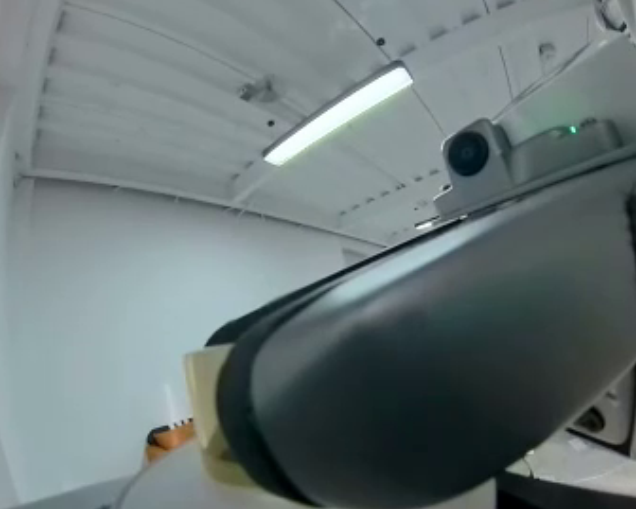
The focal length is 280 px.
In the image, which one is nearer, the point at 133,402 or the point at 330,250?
the point at 133,402

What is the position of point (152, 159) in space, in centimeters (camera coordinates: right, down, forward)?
(-149.1, -92.7, 243.6)

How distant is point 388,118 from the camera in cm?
261.0

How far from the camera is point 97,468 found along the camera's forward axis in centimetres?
139.1

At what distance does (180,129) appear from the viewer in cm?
222.2

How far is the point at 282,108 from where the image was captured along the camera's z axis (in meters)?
2.302

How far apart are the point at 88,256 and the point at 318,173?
98.42 inches

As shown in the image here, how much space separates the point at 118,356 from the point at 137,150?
176.6 cm

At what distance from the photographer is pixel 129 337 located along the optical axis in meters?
2.020

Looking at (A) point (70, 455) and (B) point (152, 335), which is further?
(B) point (152, 335)

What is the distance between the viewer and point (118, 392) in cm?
177.5

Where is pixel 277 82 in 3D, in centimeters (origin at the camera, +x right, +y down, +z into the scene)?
(-22.9, -103.1, 163.8)

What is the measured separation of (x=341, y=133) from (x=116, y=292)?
2467 mm

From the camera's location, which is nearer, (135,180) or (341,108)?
(341,108)

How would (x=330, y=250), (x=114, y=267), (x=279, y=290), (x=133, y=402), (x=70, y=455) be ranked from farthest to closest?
1. (x=330, y=250)
2. (x=279, y=290)
3. (x=114, y=267)
4. (x=133, y=402)
5. (x=70, y=455)

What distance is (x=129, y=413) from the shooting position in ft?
5.786

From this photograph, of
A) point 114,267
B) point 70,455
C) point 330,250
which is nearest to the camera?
point 70,455

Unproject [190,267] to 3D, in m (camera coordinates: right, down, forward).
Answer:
(-1.258, 0.097, 2.689)

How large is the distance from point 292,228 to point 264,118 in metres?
1.881

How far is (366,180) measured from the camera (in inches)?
146.47

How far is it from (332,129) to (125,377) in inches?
96.85

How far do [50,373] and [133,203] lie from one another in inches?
65.05

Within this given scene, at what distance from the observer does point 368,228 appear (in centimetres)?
533.2
